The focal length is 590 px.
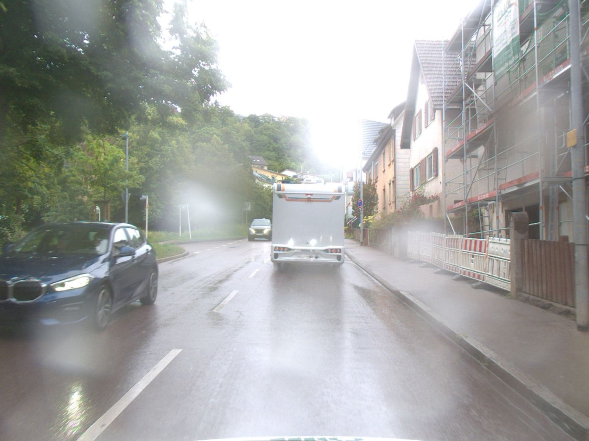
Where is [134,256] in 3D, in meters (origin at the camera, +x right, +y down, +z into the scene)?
(-2.56, 0.55, 9.47)

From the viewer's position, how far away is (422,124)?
3177 centimetres

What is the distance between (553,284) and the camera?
9.53 m

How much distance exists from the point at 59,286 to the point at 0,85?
279 inches

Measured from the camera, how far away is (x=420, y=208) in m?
27.0

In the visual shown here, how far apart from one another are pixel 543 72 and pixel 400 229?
31.1 feet

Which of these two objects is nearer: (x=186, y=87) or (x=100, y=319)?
(x=100, y=319)

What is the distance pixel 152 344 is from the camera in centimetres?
724

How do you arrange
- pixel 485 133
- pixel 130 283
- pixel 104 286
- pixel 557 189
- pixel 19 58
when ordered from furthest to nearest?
1. pixel 485 133
2. pixel 557 189
3. pixel 19 58
4. pixel 130 283
5. pixel 104 286

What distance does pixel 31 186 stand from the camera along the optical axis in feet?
88.3

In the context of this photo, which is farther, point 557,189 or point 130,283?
point 557,189

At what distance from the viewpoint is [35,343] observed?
758 centimetres

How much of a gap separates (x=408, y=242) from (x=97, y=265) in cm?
1757

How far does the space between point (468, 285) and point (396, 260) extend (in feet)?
30.1

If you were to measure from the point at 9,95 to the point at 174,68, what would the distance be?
3472 mm

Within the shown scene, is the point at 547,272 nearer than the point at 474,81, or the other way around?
the point at 547,272

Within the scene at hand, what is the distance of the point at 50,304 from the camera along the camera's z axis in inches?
300

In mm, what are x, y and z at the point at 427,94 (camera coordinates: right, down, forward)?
(6870, -6191, 30815)

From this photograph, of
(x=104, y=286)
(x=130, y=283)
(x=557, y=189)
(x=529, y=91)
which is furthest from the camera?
(x=557, y=189)

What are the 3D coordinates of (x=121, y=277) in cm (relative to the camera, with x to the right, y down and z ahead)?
(-258, 81, 883)

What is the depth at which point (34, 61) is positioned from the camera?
13802mm

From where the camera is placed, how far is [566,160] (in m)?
15.9

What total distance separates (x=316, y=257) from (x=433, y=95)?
13.3 m
